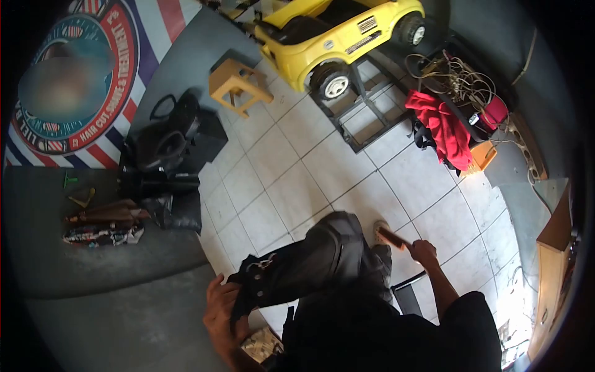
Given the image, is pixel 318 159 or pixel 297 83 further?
pixel 318 159

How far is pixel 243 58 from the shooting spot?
4.364ft

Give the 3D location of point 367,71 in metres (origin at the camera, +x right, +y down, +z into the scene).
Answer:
(0.527, -0.852, 1.089)

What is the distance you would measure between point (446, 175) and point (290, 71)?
1.049 metres

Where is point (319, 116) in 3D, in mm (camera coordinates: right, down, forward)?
(185, -538, 1303)

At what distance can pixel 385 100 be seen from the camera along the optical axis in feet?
3.509

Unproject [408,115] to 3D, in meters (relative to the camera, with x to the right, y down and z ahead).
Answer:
(0.749, -0.495, 1.015)

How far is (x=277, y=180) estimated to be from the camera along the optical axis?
1.470 m

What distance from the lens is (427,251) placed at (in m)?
0.421

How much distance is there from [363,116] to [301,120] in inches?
18.39

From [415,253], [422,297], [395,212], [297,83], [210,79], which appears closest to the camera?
[415,253]

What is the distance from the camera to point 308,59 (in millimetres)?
489

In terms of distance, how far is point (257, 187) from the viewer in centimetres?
156.7

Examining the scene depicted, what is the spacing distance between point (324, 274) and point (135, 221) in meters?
1.901

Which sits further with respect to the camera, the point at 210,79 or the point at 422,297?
the point at 210,79

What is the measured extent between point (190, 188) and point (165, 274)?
0.957m

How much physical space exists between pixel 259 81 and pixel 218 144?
2.400ft

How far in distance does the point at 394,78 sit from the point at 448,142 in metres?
0.673

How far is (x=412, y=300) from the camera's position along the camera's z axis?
2.621 feet

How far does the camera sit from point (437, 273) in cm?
34.6

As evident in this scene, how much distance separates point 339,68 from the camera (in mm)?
525

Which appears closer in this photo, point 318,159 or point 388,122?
point 388,122

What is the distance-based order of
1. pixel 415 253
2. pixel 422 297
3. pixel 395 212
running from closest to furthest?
pixel 415 253 < pixel 422 297 < pixel 395 212
